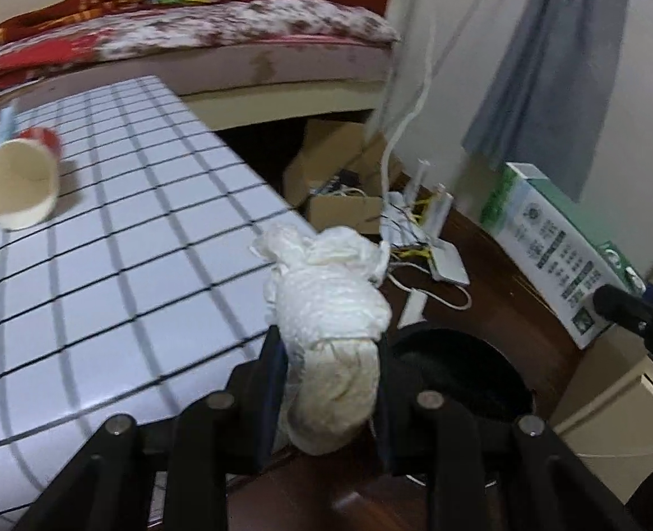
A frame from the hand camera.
Which is at a greater distance from the camera, the surface at <194, 142> or the surface at <44, 268>? the surface at <194, 142>
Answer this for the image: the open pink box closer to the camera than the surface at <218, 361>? no open pink box in this image
Between the surface at <615, 183> and the surface at <95, 77>, how far is it? [cm] 111.2 cm
The crumpled paper wad @ <329, 329> and the surface at <551, 367>: distance? [cm] 86.8 cm
